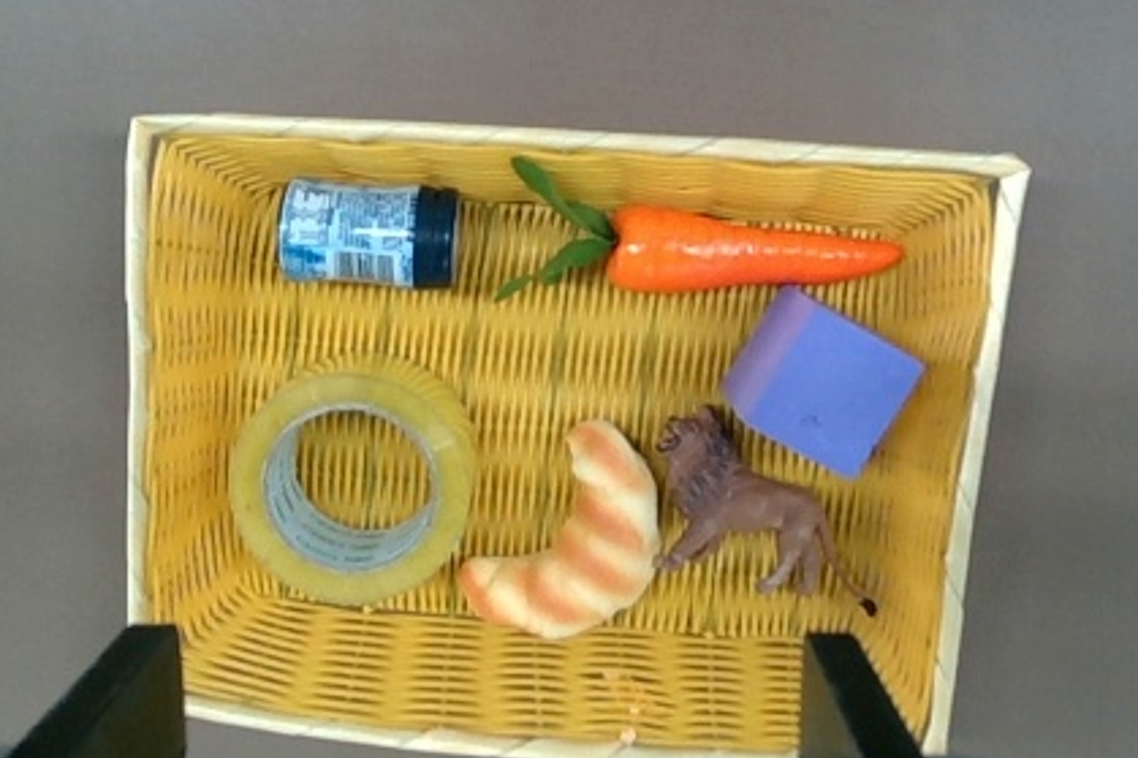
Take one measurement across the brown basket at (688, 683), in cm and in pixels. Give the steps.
True span ~ 38.0 cm
Edges: (131, 424), (980, 468)
Span in pixels = sqrt((980 - 131)**2 + (468 - 424)**2) = 850 px
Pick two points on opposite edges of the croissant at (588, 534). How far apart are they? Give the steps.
True span ~ 10.4 cm
Edges: (514, 626), (646, 463)
Span in pixels = sqrt((646 - 514)**2 + (626 - 463)**2) = 210 px
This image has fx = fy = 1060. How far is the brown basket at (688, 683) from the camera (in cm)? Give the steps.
Distance from the camera = focal length * true span / span in pixels = 1060 * 38.0 / 850 = 47.4 cm
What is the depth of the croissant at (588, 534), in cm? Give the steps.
Distance from the camera = focal length * true span / span in pixels = 1060 * 10.4 / 210 = 52.5 cm
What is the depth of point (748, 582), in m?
0.534
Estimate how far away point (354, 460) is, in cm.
53.5
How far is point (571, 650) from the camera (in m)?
0.528
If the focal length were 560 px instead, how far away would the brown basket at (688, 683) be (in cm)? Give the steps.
Distance from the camera = focal length * true span / span in pixels = 560 * 38.0 / 850 = 25.0 cm
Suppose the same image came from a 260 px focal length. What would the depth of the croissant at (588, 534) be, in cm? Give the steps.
Distance from the camera = focal length * true span / span in pixels = 260 * 10.4 / 210 = 12.9 cm
